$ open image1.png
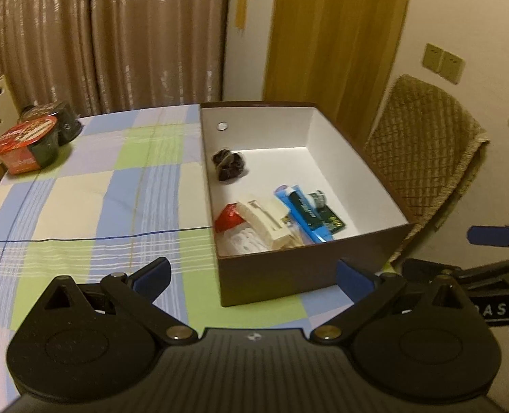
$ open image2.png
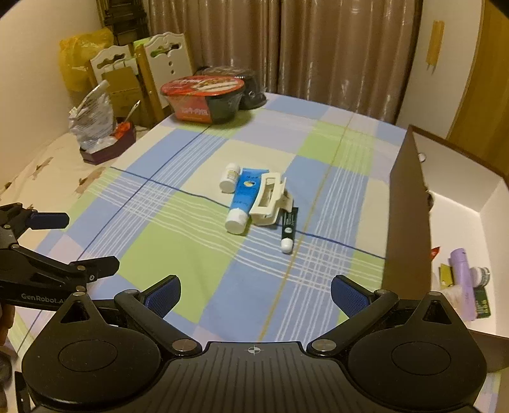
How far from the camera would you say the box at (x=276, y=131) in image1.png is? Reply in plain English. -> That's 523 mm.
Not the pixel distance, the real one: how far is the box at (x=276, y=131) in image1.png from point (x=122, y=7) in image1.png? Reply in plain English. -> ~1310 mm
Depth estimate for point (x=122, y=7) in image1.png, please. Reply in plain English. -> Roughly 943 mm.
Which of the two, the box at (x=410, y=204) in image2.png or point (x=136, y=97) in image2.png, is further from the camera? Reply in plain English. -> It would be point (x=136, y=97) in image2.png.
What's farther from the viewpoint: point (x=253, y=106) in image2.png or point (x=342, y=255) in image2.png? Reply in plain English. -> Point (x=253, y=106) in image2.png lies farther out.
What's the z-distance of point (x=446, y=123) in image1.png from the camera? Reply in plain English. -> 549 mm or so.
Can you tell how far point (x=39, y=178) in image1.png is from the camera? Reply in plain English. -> The camera is 422 mm from point (x=39, y=178) in image1.png.
